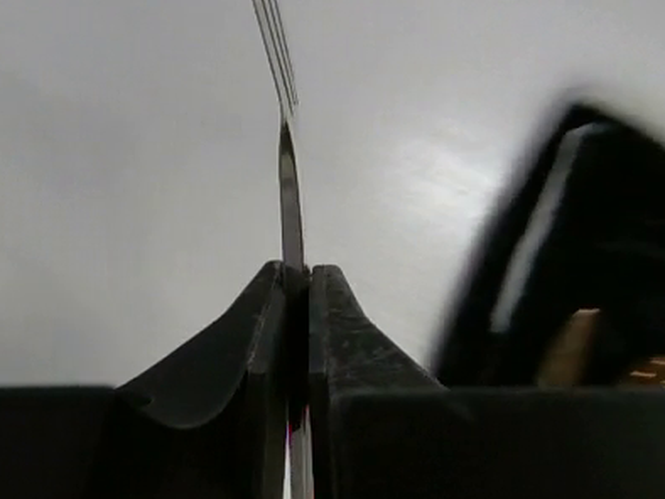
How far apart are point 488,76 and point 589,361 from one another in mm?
132

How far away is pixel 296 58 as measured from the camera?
285 mm

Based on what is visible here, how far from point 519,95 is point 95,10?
19.1 cm

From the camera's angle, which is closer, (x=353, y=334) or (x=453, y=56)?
(x=353, y=334)

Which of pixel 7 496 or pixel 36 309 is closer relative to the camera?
pixel 7 496

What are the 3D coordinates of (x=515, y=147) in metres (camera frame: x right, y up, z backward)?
(0.083, 0.046, -0.296)

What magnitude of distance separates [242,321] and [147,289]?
17.9 centimetres

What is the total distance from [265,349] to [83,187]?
0.669ft

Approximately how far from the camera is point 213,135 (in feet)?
0.916

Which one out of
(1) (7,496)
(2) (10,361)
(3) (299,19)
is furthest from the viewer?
(3) (299,19)

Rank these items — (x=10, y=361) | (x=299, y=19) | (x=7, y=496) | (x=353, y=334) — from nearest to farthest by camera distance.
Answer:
(x=7, y=496)
(x=353, y=334)
(x=10, y=361)
(x=299, y=19)

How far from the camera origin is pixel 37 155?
270mm

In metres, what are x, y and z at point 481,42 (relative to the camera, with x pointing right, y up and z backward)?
(0.068, 0.094, -0.296)

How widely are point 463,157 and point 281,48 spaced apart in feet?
0.308

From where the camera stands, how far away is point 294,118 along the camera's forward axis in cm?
28.4

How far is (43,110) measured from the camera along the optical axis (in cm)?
27.1

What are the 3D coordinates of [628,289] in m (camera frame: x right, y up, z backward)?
(0.128, -0.017, -0.286)

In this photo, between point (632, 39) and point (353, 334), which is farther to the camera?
point (632, 39)

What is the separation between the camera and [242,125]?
0.281 m

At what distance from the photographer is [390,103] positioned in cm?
28.9

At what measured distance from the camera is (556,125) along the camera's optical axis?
291 millimetres

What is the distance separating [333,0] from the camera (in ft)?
0.945

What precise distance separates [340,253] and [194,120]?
3.31 inches
